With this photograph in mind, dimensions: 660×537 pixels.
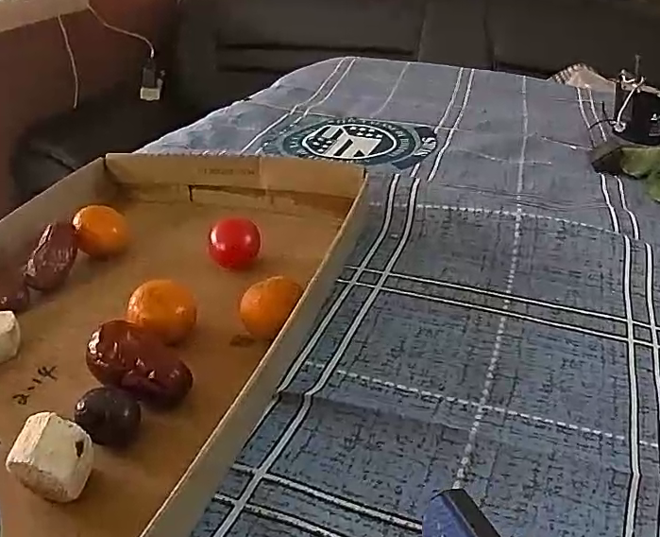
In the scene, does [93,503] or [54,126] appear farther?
[54,126]

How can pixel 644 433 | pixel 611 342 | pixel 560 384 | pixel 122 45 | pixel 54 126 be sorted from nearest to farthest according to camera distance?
pixel 644 433 < pixel 560 384 < pixel 611 342 < pixel 54 126 < pixel 122 45

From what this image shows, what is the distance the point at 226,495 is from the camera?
19.9cm

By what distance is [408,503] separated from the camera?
197mm

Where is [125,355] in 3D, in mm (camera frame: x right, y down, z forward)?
(-84, 36, 225)

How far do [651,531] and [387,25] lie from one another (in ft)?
4.73

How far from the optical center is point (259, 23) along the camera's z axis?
1.59 metres

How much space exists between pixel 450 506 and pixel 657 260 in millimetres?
283

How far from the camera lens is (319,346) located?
0.28m

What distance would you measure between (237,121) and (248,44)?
1.18 metres

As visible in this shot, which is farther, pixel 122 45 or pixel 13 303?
pixel 122 45

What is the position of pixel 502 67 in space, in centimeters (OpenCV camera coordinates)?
(43.6, -48.8, 132.0)

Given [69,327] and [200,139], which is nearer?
[69,327]

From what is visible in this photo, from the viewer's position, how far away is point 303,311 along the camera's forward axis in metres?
0.25

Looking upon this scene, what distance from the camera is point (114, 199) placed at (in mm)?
415

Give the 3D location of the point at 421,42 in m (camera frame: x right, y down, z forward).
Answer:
(0.251, -0.573, 1.395)

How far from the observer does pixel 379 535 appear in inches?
7.26

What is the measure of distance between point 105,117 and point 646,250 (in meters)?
1.51

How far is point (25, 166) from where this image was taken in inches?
56.91

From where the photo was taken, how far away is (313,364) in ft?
0.87

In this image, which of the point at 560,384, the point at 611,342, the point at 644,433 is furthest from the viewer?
the point at 611,342

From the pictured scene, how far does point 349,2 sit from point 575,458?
147.8 centimetres

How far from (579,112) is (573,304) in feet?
1.31
